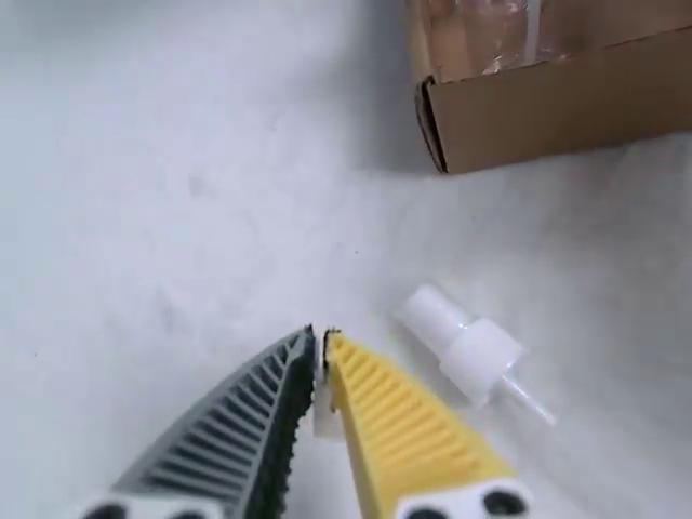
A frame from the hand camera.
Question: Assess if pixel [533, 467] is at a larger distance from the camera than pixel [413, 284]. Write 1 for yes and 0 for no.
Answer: 0

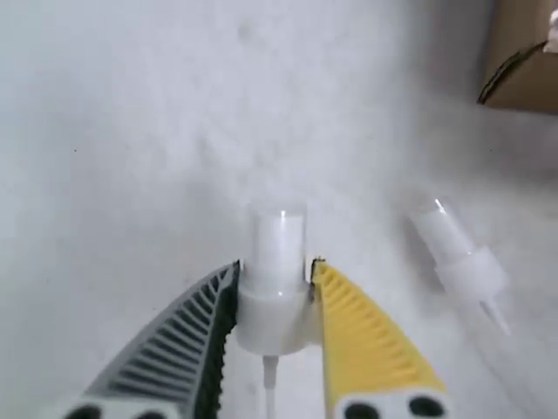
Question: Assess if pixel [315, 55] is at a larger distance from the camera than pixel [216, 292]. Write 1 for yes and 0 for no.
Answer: 1

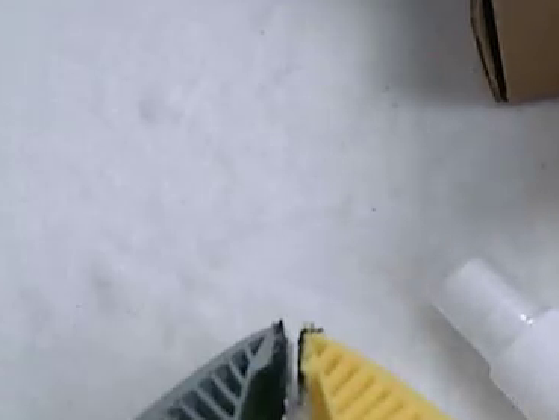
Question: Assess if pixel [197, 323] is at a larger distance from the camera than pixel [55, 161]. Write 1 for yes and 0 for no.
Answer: 0

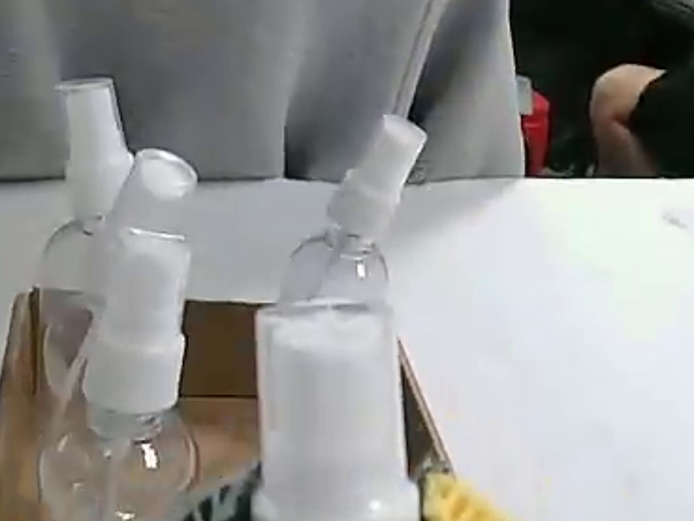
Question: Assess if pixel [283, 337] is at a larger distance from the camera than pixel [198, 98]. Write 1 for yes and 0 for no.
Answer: 0

